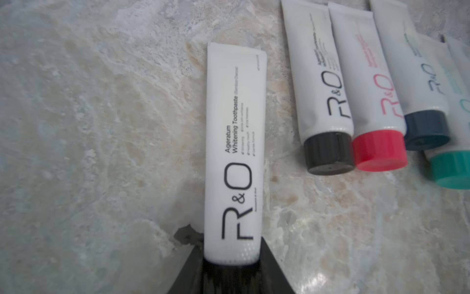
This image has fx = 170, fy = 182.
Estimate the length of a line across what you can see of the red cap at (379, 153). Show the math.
True size ≈ 2.9 cm
Edges: (376, 130), (383, 171)
Size in the image = √((383 - 376)² + (171 - 130)²) = 42 px
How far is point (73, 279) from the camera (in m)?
0.085
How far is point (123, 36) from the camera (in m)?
0.123
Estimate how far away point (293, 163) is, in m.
0.120
